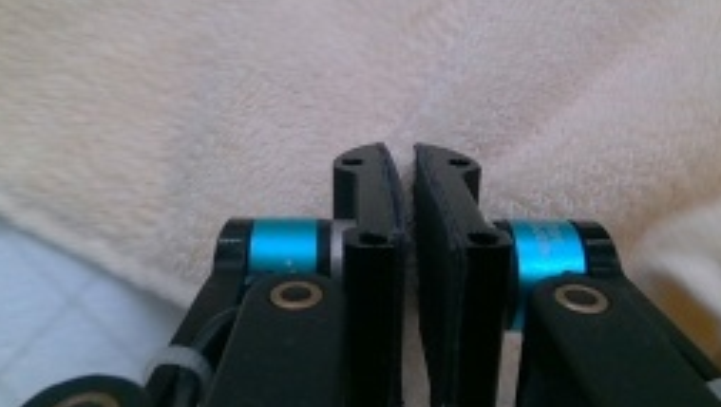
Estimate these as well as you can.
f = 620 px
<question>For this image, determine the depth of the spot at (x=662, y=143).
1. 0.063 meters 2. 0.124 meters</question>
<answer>2.</answer>
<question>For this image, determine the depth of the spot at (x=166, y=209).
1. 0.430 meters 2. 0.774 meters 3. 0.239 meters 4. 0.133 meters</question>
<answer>4.</answer>
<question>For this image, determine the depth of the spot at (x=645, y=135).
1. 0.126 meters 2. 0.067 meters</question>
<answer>1.</answer>
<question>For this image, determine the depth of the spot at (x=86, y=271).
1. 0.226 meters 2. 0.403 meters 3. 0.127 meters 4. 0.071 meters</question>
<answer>3.</answer>
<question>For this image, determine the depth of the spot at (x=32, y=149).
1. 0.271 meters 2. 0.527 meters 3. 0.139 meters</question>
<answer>3.</answer>
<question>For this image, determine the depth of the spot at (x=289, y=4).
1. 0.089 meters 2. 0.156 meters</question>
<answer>2.</answer>
